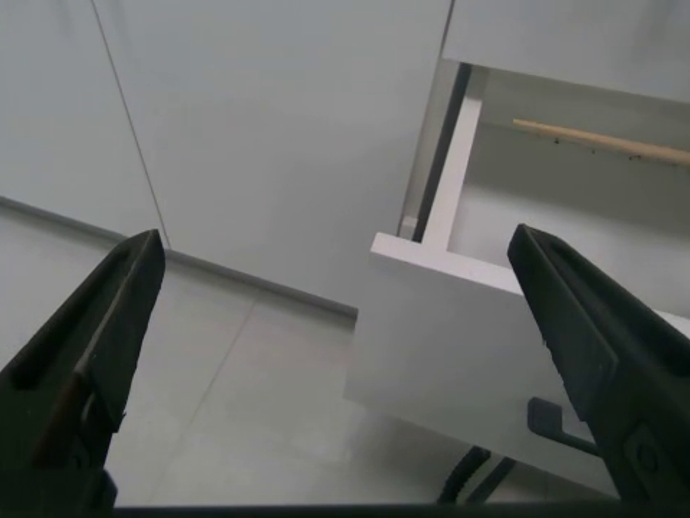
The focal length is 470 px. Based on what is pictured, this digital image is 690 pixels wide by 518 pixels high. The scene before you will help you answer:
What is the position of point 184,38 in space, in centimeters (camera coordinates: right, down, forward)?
(-17.5, -23.9, 49.5)

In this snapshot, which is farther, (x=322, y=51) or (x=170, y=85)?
(x=170, y=85)

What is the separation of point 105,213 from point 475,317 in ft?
2.274

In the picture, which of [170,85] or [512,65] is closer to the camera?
[512,65]

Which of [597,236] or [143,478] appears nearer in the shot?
[597,236]

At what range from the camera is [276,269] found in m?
0.741

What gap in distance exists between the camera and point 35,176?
0.755 m

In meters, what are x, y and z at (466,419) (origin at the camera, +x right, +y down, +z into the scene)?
(0.098, 0.131, 0.392)

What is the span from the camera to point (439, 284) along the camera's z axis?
11.34 inches

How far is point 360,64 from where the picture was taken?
0.466m

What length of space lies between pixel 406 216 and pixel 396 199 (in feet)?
0.099

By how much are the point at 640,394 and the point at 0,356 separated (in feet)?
3.078

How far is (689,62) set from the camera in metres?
0.392

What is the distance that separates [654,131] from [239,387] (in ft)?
2.218

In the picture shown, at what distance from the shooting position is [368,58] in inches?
18.07

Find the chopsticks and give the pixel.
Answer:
(637, 144)

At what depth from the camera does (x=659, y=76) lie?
405mm

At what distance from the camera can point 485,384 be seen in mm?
348

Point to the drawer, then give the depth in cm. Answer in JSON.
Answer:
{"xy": [477, 331], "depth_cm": 30.9}
